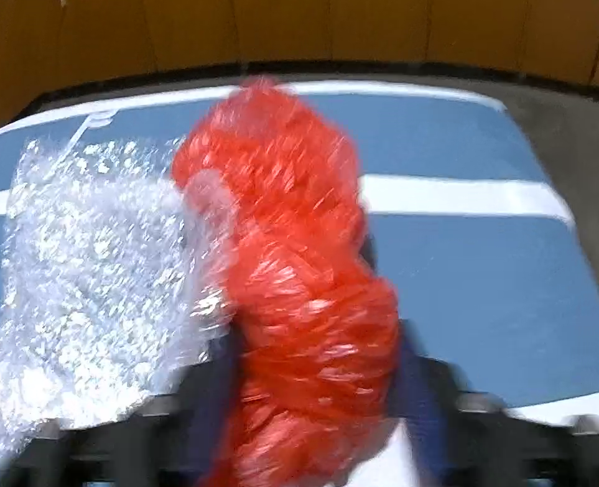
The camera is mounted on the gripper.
which one is more distant the red plastic bag seen at (313,304) or the surface at (324,223) The surface at (324,223).
Let me know how far beyond the surface at (437,339) the surface at (445,21) sits along the viewing direction. 1042 mm.
If I'm looking through this camera, how far away is the surface at (112,46)? 1357 mm.
Where along the depth axis is the surface at (170,402), counting from the camera? 76 mm.
Along the viewing direction, how far away is the surface at (538,90)? 1303 mm.
